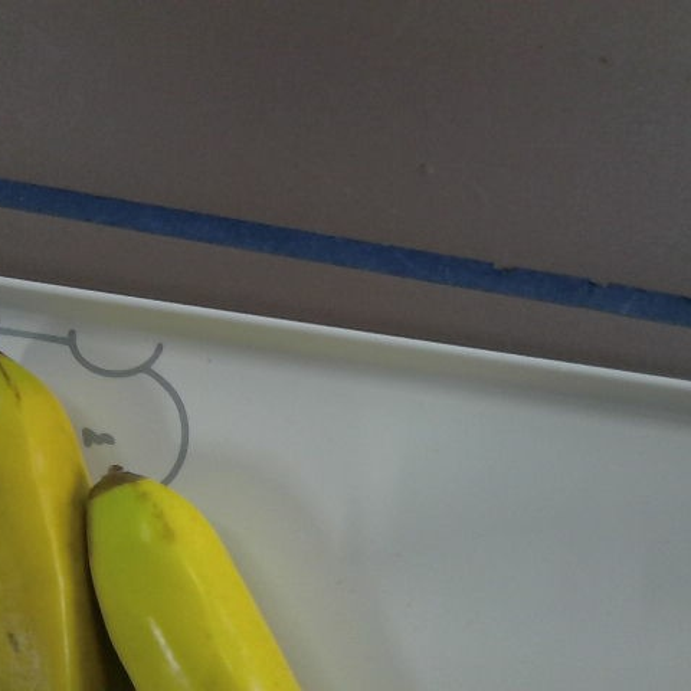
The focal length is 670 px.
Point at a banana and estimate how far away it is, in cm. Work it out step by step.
Pixel: (186, 626)
Edges: (108, 630), (234, 563)
Span in pixels = sqrt((234 - 108)^2 + (630 - 563)^2) = 143 px
Physical span: about 3.6 cm
Distance from the camera = focal length * physical span / span in pixels = 670 * 3.6 / 143 = 16.9 cm
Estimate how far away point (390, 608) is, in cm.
19.9
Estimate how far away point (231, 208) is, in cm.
22.3
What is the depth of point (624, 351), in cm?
20.9
